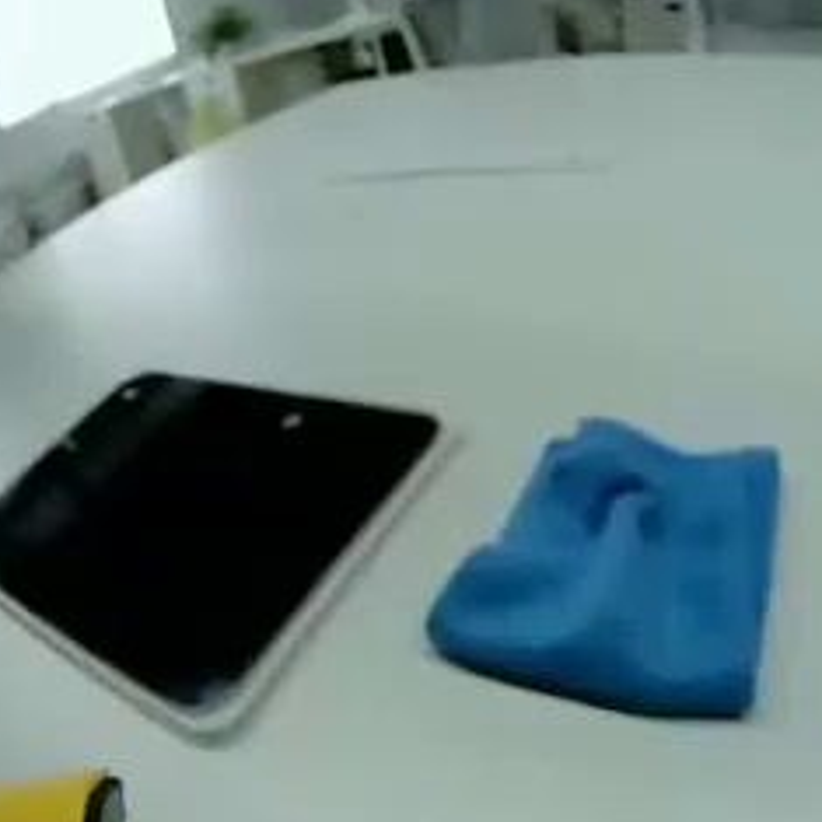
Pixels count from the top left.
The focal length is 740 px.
viewer distance to the blue cleaning cloth at (620,592)	20.7 cm
the blue cleaning cloth at (620,592) aperture needed	8.8 cm
